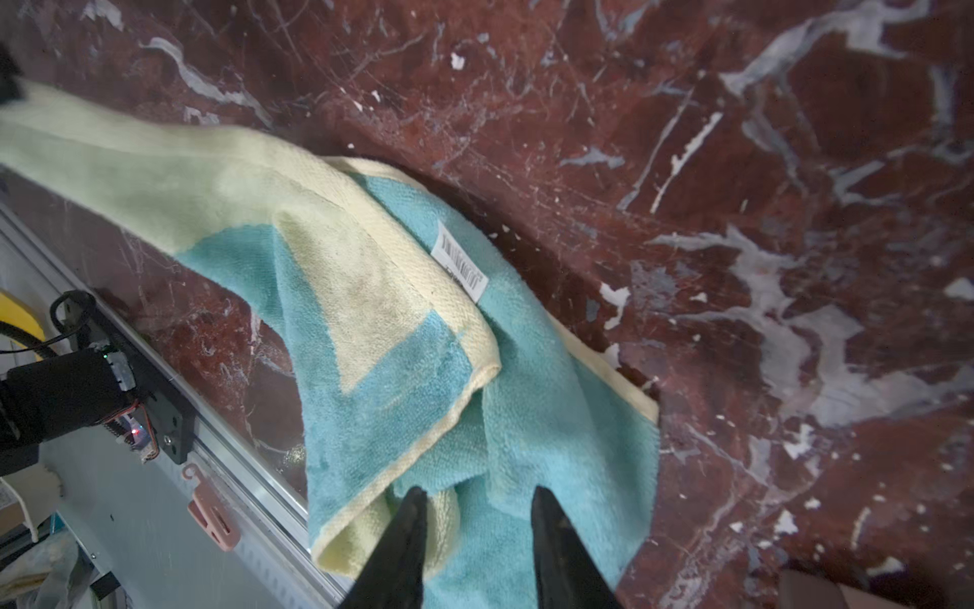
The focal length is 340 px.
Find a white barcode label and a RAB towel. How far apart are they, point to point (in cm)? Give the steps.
White barcode label: at (448, 252), depth ~ 14.2 cm
RAB towel: at (458, 398), depth ~ 13.7 cm
Offset in the image plane ~ 5.5 cm
Depth offset = 14.2 - 13.7 = 0.5 cm
Total distance = sqrt(offset in the image plane**2 + depth offset**2) = sqrt(5.5**2 + 0.5**2) = 5.5 cm
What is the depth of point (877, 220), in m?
0.098
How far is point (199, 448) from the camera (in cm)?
31.8
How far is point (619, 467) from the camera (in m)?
0.129
